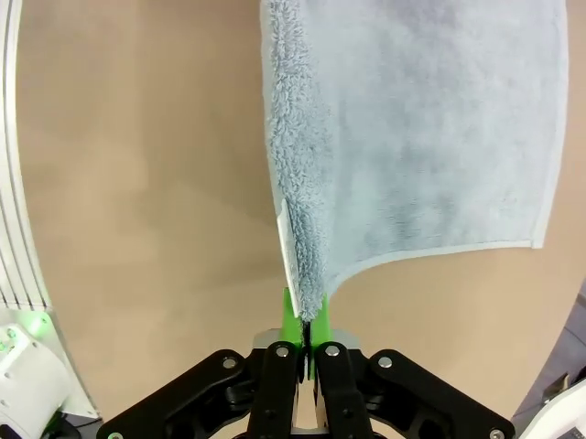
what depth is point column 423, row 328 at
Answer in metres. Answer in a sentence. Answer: The depth is 0.285 m.
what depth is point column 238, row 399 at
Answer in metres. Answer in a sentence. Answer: The depth is 0.096 m.
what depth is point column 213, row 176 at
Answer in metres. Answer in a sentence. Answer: The depth is 0.212 m.
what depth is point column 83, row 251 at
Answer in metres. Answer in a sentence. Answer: The depth is 0.217 m.
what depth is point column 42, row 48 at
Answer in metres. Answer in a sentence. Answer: The depth is 0.159 m.
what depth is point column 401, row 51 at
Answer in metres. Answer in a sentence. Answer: The depth is 0.194 m.
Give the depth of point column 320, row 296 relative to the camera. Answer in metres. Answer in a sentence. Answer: It's about 0.134 m away.
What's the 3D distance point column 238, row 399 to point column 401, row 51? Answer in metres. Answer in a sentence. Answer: It's about 0.219 m.
